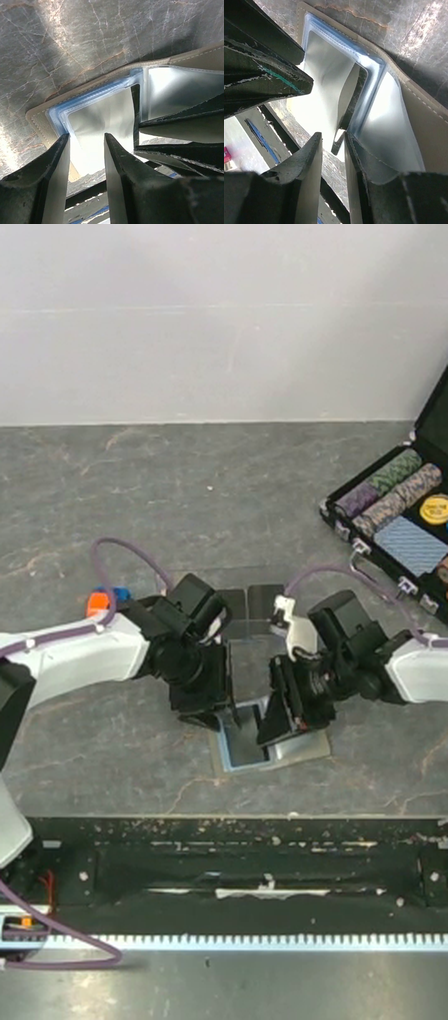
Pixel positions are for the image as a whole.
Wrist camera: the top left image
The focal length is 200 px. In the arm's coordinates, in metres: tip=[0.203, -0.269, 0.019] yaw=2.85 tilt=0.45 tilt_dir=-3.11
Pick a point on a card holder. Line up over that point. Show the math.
Card holder: at (210, 52)
Spot straight below the gripper: (82, 129)
Offset right in the image ~ 0.104 m
Offset up in the image ~ 0.045 m
Image right, in the arm's axes = (cos(yaw), sin(yaw)) = (cos(2.85), sin(2.85)) = (-0.958, 0.287)
Image up, in the arm's axes = (-sin(yaw), cos(yaw)) = (-0.287, -0.958)
Move = offset right * image right + offset up * image up = 0.104 * (-0.958, 0.287) + 0.045 * (-0.287, -0.958) = (-0.113, -0.013) m
New position = tip + move = (0.203, -0.269) + (-0.113, -0.013) = (0.090, -0.282) m
Length of the move = sqrt((-0.113)**2 + (-0.013)**2) = 0.114 m
Lined up to begin with (within 0.02 m)? 0.114 >= 0.02, so no
